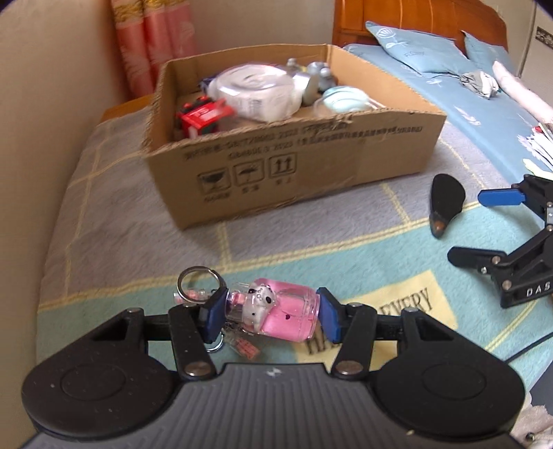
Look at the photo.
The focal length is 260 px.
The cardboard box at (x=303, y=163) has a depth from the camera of 17.8 cm.
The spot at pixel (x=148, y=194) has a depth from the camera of 21.4 cm.
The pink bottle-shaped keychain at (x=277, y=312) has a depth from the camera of 13.0 cm.
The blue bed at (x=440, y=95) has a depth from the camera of 66.0 cm.
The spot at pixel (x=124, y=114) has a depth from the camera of 32.9 cm.
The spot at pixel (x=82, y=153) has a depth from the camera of 27.4 cm.
